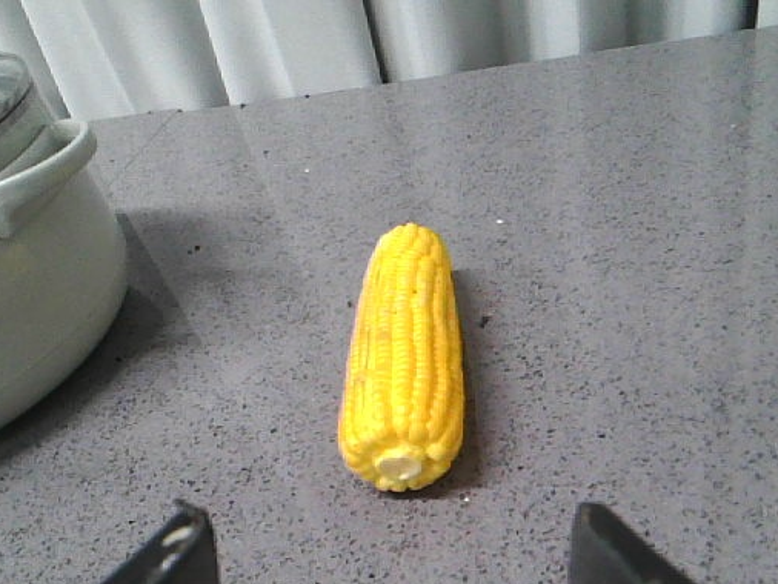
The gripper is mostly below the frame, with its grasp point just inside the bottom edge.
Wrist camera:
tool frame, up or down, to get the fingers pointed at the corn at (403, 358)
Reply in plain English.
In the gripper's frame, pointing straight at the corn at (403, 358) requires the gripper to move down.

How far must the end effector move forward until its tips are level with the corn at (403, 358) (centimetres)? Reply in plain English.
For the fingertips to be even with the corn at (403, 358), the arm must advance 18 centimetres.

